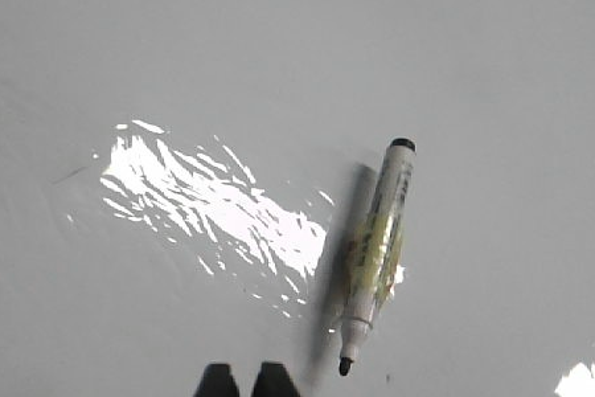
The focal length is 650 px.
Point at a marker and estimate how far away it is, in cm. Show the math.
Pixel: (374, 254)
Edge pixels: (351, 252), (397, 261)
Size in pixels = √((397 − 351)² + (261 − 252)²) = 47 px
True size ≈ 2.3 cm
Depth = focal length × true size / size in pixels = 650 × 2.3 / 47 = 31.8 cm
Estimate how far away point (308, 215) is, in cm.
31.0
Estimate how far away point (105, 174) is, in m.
0.266
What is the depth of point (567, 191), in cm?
39.5
